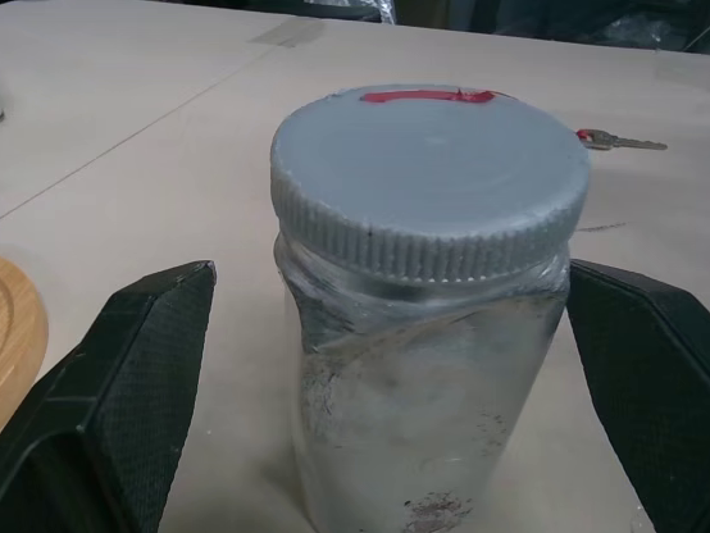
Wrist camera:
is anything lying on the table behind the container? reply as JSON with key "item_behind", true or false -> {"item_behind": true}
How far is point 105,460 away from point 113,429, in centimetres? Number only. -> 0.3
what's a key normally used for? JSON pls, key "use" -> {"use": "opening and closing locks"}
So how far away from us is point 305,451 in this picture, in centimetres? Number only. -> 11.0
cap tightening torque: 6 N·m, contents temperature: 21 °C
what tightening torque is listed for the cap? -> The listed cap tightening torque is 6 N·m.
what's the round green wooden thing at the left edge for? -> It's light brown, not green.
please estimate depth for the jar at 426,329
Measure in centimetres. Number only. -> 7.4
